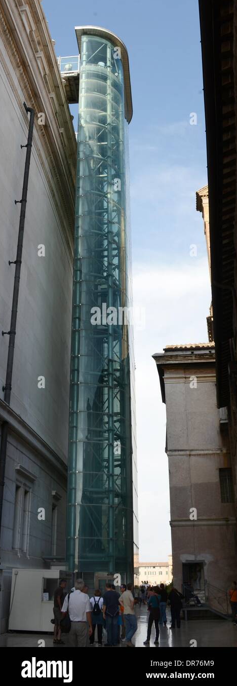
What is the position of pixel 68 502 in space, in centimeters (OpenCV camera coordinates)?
(-196, 621, 2434)

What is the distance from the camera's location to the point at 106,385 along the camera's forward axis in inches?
1053

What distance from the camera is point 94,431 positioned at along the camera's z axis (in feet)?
84.8

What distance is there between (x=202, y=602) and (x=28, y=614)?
1313 centimetres

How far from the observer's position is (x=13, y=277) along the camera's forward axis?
21908 millimetres

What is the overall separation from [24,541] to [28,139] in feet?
49.6

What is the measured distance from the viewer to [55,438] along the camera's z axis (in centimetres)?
2794

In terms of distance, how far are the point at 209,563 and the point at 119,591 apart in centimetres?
624

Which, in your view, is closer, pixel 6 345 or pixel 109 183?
pixel 6 345

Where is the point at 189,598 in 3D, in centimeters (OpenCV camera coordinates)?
(302, 1088, 2677)

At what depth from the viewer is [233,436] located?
26.6m

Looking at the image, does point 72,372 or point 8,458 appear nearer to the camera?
point 8,458

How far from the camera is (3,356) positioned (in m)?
20.3

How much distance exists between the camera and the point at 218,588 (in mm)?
27926

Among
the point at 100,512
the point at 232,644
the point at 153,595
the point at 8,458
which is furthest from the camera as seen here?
the point at 100,512

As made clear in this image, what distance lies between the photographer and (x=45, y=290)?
27612 mm

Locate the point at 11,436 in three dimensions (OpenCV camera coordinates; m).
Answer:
(-3.50, 3.07, 20.56)

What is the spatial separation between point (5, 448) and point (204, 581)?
45.3ft

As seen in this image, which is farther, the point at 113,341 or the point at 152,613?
the point at 113,341

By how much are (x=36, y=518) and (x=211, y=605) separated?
9477mm

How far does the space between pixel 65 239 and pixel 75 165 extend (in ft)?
14.7

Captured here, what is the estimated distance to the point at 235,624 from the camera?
20.4 metres

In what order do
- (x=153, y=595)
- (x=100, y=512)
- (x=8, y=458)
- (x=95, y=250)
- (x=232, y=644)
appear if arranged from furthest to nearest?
(x=95, y=250), (x=100, y=512), (x=8, y=458), (x=153, y=595), (x=232, y=644)
